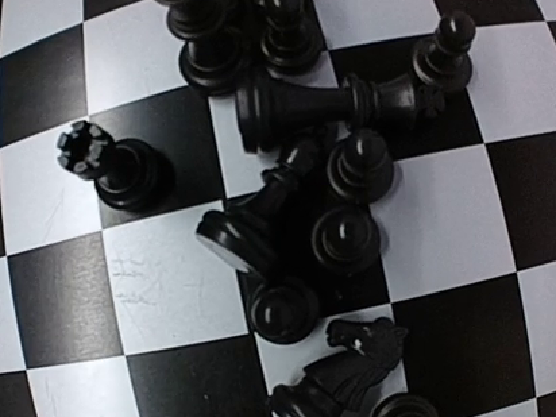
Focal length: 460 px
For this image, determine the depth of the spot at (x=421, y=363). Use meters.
0.097 m
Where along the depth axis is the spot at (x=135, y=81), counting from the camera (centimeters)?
11.5 cm
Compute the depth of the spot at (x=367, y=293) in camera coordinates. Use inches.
4.0 in
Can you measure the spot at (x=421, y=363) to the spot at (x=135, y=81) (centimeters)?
10.0 cm
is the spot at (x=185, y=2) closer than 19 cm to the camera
Yep
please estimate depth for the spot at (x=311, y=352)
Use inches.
3.9 in
